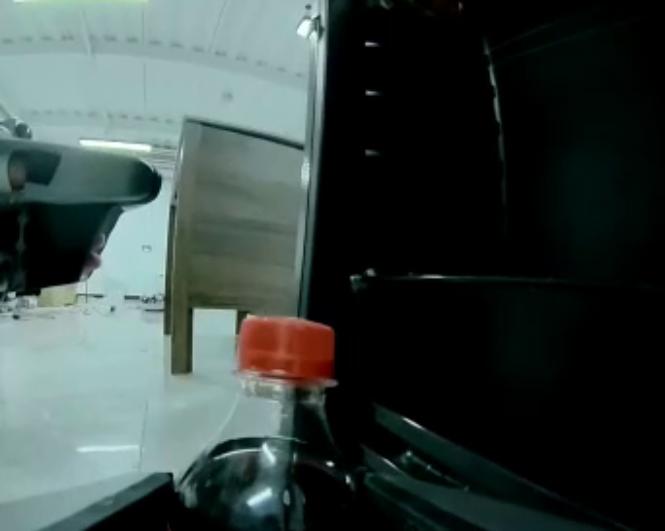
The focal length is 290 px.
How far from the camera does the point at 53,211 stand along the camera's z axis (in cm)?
14.7

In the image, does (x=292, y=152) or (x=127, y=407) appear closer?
(x=127, y=407)

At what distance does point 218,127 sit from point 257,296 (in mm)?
561

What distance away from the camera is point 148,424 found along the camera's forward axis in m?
0.412

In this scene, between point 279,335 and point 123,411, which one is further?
point 123,411

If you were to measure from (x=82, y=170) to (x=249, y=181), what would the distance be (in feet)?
2.692

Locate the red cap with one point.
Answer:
(284,345)

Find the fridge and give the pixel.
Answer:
(584, 191)

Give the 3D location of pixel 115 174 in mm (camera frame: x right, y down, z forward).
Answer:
(-131, -64, 155)

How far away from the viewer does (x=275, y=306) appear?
3.122 feet

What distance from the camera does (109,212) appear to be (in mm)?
172

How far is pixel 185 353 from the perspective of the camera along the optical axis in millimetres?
780

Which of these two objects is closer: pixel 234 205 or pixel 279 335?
pixel 279 335

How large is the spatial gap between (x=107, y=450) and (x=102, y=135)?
615.0 centimetres

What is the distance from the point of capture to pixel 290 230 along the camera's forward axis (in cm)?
99.3

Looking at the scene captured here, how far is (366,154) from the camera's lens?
12.12 inches

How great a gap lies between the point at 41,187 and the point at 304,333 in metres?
0.179

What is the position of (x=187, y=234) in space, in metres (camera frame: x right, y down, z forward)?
(-0.419, -0.106, 0.808)

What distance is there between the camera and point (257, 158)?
946 millimetres
